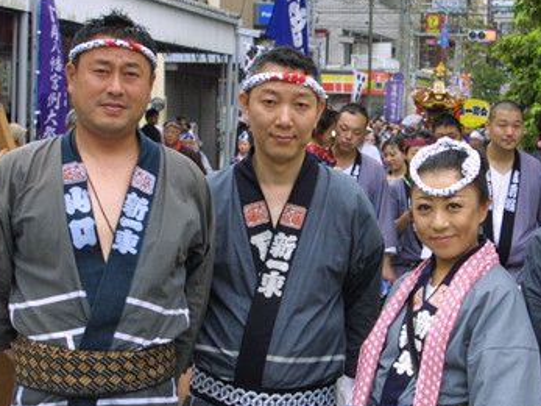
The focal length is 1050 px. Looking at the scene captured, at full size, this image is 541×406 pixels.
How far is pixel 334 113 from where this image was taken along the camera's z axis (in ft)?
26.8

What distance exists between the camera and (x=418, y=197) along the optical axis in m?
3.31

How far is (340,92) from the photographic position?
4361cm

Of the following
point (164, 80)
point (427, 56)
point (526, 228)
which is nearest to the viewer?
point (526, 228)

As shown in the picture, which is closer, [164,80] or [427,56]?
[164,80]

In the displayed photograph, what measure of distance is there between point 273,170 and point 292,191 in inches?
3.8

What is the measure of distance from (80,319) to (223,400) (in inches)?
24.7

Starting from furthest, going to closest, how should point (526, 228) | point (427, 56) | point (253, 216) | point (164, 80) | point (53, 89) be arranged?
point (427, 56), point (164, 80), point (53, 89), point (526, 228), point (253, 216)

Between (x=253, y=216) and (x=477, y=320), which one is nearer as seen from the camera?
(x=477, y=320)

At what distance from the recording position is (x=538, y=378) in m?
3.01

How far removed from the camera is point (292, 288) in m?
3.54

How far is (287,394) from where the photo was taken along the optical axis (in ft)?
11.5

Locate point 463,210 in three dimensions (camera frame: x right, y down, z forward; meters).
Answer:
(0.60, 0.02, 3.24)

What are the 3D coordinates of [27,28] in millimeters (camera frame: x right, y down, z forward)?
(-2833, -2026, 12409)

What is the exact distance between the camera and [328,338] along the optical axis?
11.7ft

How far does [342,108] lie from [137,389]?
5316mm

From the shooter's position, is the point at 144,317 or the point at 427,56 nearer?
the point at 144,317

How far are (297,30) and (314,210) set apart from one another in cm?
1136

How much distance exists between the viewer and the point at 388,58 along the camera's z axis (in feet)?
172

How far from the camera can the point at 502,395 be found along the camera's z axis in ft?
9.59

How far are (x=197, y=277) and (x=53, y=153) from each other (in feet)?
2.01

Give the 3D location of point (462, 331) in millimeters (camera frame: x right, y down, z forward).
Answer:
(570, 382, 3077)

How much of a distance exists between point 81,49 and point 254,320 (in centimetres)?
106
